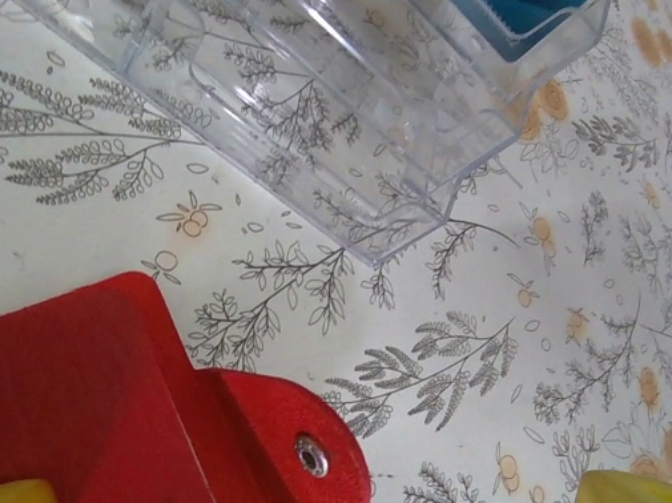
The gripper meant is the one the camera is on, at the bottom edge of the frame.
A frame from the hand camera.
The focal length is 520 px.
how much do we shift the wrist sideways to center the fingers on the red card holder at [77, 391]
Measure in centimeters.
5 left
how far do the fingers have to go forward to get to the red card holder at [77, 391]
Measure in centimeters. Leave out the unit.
2
